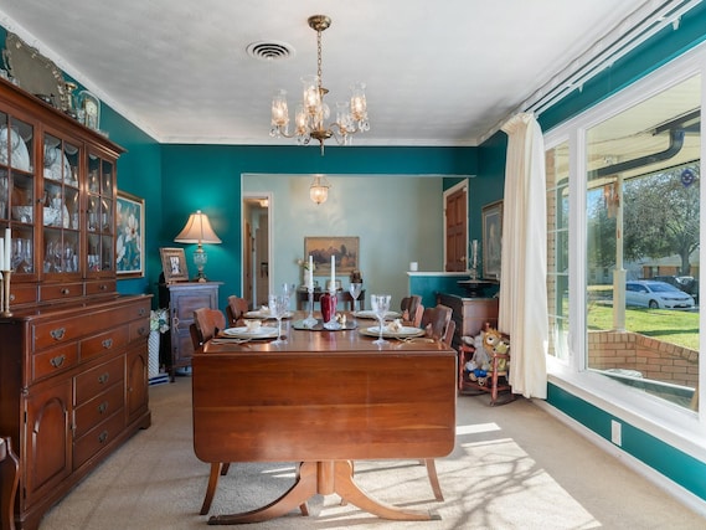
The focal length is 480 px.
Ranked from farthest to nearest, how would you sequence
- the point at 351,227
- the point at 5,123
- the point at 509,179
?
the point at 351,227 → the point at 509,179 → the point at 5,123

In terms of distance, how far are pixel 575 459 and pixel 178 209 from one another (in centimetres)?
411

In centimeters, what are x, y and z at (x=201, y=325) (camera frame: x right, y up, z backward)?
(-75, -30, -235)

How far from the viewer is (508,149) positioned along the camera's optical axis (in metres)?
3.88

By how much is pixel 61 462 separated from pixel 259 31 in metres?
2.38

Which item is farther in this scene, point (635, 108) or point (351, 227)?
point (351, 227)

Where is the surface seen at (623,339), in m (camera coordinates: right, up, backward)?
(1.61, -0.44, -2.86)

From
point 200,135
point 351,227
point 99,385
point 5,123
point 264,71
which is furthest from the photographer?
point 351,227

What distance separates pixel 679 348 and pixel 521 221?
4.73 feet

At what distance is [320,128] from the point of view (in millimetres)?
2572

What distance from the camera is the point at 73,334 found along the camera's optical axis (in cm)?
222

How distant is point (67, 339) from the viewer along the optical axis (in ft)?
7.09

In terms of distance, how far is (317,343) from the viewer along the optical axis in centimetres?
207

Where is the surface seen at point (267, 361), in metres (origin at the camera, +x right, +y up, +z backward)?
(-0.34, -0.38, -1.88)

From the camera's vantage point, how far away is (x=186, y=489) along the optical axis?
2287 mm

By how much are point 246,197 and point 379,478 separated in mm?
5071

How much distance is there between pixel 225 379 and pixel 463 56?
2.39m

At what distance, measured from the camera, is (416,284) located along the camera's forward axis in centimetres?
492

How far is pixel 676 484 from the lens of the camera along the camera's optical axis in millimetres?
2207

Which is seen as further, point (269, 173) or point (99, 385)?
point (269, 173)

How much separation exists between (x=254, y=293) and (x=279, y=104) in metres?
5.86

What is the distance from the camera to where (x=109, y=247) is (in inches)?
119

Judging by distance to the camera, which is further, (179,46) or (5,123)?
(179,46)
